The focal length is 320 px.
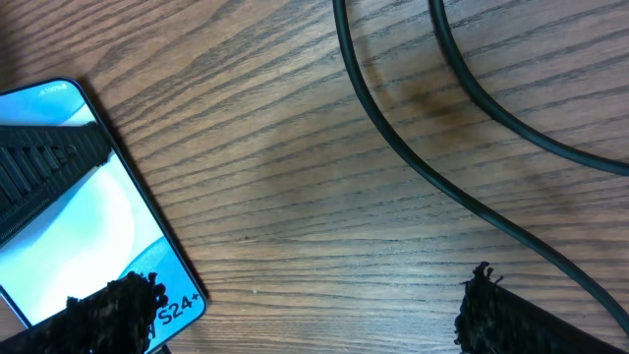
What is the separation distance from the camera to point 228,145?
0.540 ft

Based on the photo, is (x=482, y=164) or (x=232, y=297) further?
(x=232, y=297)

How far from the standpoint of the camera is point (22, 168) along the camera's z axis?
144mm

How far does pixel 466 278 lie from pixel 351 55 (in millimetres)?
118

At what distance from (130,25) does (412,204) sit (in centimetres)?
16.3

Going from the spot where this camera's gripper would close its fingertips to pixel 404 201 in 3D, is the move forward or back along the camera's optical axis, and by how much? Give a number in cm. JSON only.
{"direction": "forward", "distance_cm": 5.4}

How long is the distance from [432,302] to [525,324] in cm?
10.1

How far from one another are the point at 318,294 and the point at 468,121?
120 mm

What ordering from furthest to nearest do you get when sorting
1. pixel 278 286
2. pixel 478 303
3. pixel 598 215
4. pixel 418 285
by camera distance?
pixel 278 286 > pixel 418 285 > pixel 598 215 > pixel 478 303

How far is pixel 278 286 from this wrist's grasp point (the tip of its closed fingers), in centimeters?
9.9

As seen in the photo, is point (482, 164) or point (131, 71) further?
point (131, 71)

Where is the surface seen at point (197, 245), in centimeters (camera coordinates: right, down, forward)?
(-7.0, 4.3, 19.4)

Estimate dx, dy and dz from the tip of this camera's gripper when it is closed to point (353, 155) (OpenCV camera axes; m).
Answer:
(0.020, -0.044, 0.054)

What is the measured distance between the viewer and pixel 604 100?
11.6 centimetres

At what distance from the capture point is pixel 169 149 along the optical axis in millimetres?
175

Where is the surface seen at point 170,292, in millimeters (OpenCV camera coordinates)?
(-87, 72, 195)

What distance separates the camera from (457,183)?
14.0 centimetres

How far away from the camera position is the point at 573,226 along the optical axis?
0.436 ft

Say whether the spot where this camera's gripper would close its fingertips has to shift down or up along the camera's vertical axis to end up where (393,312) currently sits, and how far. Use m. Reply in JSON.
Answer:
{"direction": "down", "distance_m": 0.039}

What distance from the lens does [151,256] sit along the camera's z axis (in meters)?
0.190

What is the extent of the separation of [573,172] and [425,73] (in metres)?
0.071

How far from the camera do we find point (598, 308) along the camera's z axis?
14.2 cm

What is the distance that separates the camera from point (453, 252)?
15.1cm

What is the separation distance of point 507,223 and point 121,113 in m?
0.202

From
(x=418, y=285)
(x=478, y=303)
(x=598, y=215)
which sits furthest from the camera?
(x=418, y=285)

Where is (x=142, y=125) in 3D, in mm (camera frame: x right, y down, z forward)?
(-93, -28, 175)

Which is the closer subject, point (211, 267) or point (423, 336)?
point (423, 336)
